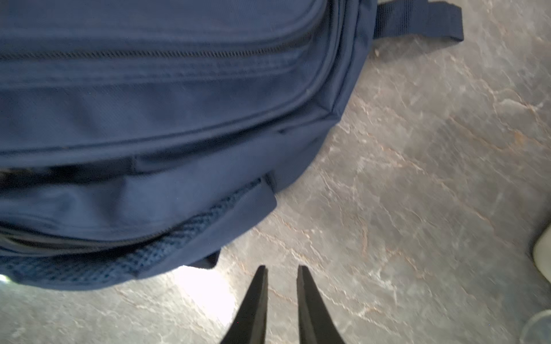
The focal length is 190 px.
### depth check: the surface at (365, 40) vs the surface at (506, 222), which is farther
The surface at (506, 222)

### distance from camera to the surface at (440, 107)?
Roughly 153 mm

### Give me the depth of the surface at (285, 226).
Roughly 155 mm

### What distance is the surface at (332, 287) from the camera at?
Roughly 157 mm

